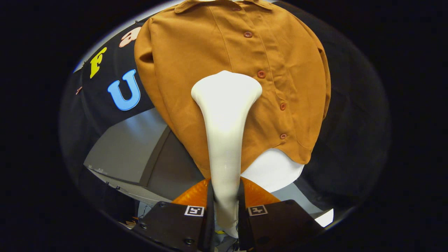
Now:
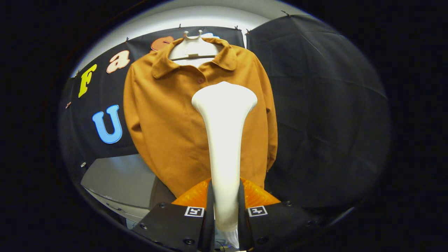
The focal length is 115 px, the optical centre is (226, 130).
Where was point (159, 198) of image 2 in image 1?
[169, 160]
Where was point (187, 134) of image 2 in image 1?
[221, 57]
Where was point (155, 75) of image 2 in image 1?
[179, 11]
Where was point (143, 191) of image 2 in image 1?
[146, 151]
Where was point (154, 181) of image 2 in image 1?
[165, 132]
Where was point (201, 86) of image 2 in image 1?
[238, 12]
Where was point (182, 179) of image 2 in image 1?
hidden
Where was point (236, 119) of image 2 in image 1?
moved
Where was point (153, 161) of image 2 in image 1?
[167, 101]
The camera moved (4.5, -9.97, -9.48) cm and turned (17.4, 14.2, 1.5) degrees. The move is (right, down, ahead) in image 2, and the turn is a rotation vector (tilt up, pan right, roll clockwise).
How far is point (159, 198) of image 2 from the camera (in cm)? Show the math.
Match in image 1: (169, 160)
Lens distortion: too large to triangulate
Depth ≈ 21.6 cm
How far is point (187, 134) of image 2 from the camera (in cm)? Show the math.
Match in image 1: (221, 57)
Lens distortion: too large to triangulate
Depth ≈ 27.7 cm
